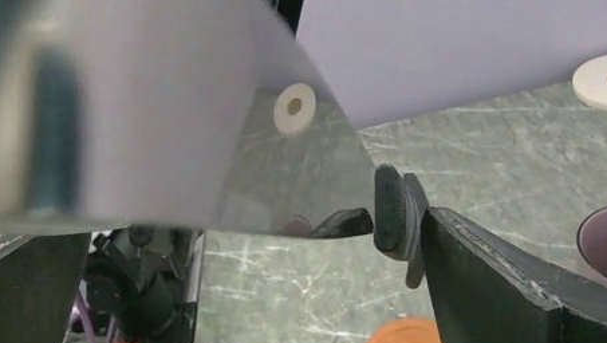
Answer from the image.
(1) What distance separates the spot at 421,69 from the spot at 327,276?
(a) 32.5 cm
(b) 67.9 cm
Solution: a
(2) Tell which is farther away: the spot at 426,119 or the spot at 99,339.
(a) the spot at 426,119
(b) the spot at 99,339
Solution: a
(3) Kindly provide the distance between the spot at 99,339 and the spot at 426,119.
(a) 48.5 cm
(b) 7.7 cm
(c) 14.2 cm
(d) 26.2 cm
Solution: a
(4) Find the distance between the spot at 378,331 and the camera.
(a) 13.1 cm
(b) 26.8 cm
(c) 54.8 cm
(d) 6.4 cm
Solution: c
